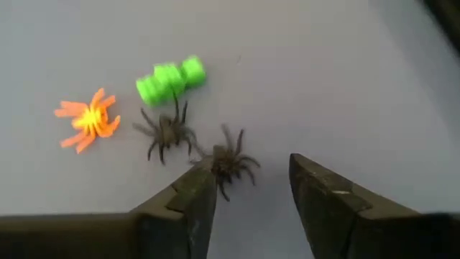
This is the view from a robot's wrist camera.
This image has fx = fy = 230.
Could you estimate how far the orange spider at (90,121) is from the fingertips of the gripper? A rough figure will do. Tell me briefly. Around 9 cm to the orange spider at (90,121).
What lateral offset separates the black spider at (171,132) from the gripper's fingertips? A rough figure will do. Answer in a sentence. I'd say 4 cm to the left.
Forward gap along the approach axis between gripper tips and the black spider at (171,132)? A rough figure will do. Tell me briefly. 2 cm forward.
